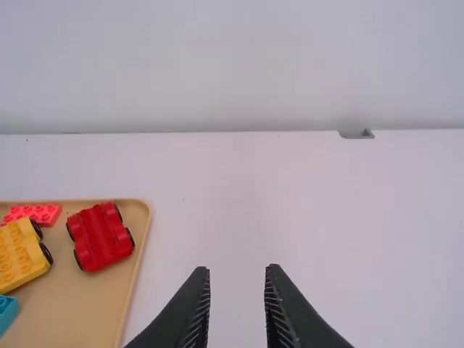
sideways offset the tan tray seen at (x=102, y=305) vs gripper
[cm] Reply in plain English.
To line the gripper up with the tan tray seen at (x=102, y=305), it needs to move 14.2 cm to the left.
The tan tray seen at (x=102, y=305) — depth? [cm] Reply in plain English.
The depth of the tan tray seen at (x=102, y=305) is 29.2 cm.
